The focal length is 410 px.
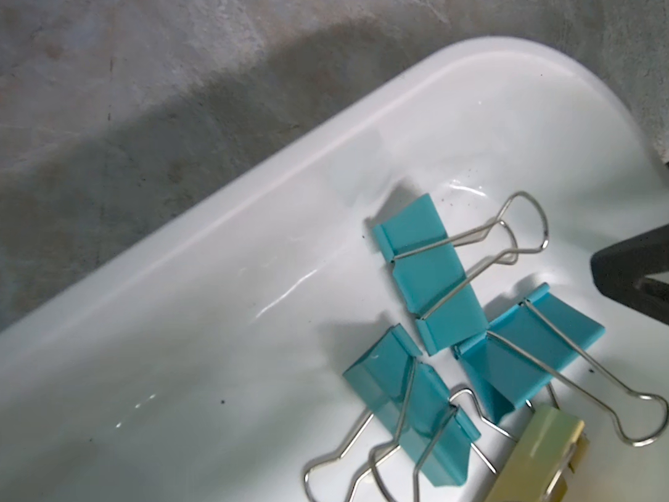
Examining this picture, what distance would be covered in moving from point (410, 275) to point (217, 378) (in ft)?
0.233

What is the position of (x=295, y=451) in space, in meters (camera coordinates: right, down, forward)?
(-0.012, 0.064, 0.141)

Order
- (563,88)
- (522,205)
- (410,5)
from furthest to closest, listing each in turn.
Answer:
1. (410,5)
2. (522,205)
3. (563,88)

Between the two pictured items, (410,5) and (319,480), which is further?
(410,5)

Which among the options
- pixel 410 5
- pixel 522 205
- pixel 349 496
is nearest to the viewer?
pixel 349 496

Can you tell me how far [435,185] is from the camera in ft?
0.538

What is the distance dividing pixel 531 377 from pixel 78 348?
0.130 m

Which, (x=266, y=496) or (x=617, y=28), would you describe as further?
(x=617, y=28)

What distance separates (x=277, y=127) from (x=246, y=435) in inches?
4.10

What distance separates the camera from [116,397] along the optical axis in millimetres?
133

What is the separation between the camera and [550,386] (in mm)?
157

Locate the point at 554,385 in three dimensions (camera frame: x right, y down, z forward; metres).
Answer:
(0.094, 0.054, 0.159)

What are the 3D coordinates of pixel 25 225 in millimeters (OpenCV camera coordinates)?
(-91, -6, 153)

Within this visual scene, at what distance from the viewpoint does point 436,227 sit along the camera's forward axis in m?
0.146

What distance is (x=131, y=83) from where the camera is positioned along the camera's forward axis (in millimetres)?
167

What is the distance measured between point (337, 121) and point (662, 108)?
8.41 inches

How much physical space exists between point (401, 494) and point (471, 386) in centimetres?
4.5

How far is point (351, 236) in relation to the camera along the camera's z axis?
0.510ft

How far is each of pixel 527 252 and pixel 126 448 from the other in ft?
0.510

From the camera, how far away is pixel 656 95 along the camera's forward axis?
0.674 ft

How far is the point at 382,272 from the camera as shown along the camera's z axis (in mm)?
156

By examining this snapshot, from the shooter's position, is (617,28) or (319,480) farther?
(617,28)

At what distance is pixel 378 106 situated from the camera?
0.102 metres
